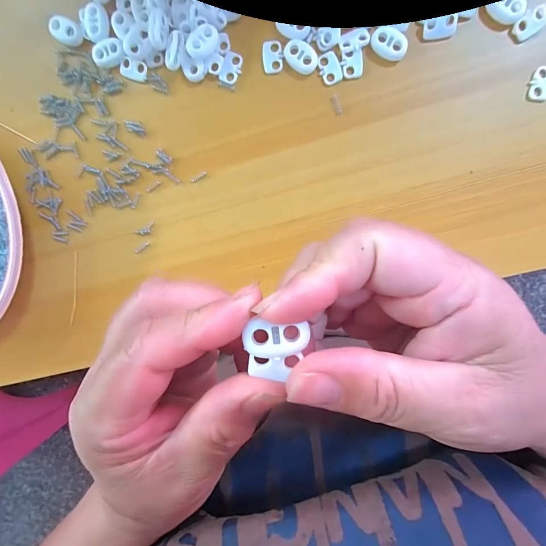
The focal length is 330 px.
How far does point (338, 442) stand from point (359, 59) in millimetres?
231

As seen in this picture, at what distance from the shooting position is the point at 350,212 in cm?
22.3

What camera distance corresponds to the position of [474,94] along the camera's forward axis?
0.204 metres

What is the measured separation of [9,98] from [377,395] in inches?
12.04

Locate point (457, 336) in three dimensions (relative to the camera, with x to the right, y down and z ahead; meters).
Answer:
(0.057, 0.020, 0.103)

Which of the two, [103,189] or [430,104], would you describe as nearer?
[430,104]

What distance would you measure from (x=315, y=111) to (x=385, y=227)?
0.483 feet

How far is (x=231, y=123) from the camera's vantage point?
0.714 ft

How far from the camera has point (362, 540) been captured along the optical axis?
13.9 cm

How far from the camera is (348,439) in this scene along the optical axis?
0.622ft

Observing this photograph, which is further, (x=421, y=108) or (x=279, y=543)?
(x=421, y=108)

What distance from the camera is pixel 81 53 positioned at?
22.3 cm

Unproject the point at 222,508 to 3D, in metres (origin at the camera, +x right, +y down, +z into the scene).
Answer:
(-0.028, 0.131, 0.185)

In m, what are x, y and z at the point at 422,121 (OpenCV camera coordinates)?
(0.094, -0.095, 0.209)

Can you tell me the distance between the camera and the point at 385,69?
207 millimetres

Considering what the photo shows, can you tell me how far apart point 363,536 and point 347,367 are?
0.306 feet

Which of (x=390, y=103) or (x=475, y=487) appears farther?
(x=390, y=103)

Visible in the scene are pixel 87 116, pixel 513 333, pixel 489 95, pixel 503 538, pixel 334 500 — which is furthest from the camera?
pixel 87 116

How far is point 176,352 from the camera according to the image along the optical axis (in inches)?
4.10

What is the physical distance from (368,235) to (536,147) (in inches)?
7.32

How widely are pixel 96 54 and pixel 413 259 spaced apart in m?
0.241

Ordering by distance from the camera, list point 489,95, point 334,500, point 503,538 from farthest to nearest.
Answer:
1. point 489,95
2. point 334,500
3. point 503,538

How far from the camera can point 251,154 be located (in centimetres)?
22.1
